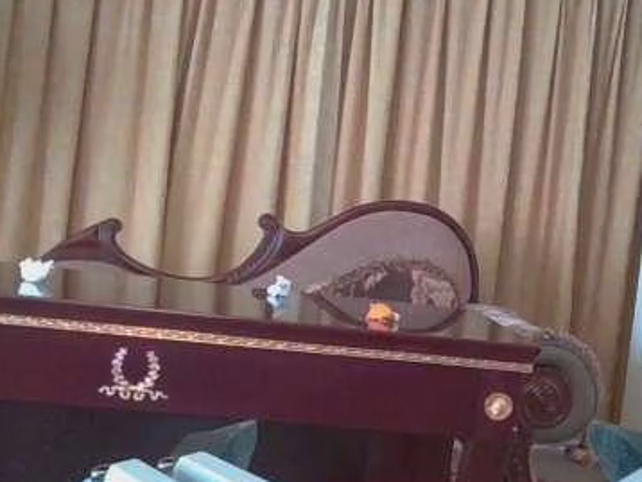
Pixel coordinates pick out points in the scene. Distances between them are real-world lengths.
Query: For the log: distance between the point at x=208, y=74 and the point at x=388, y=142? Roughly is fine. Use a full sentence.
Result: Between the point at x=208, y=74 and the point at x=388, y=142, the distance is 0.8 m.
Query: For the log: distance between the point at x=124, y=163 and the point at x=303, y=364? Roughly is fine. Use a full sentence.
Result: Between the point at x=124, y=163 and the point at x=303, y=364, the distance is 2.3 m.
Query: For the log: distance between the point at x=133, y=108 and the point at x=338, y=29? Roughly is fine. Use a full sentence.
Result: Between the point at x=133, y=108 and the point at x=338, y=29, the distance is 1.0 m.
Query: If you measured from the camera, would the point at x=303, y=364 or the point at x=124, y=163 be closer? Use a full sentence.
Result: When the point at x=303, y=364 and the point at x=124, y=163 are compared by distance to the camera, the closer is the point at x=303, y=364.
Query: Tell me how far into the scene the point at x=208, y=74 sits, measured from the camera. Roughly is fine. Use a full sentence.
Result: Measured from the camera, the point at x=208, y=74 is 3.2 m away.
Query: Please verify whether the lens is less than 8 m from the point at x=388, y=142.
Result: yes
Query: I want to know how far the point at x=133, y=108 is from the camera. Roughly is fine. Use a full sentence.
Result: Along the camera's viewing axis, the point at x=133, y=108 is 3.2 m out.
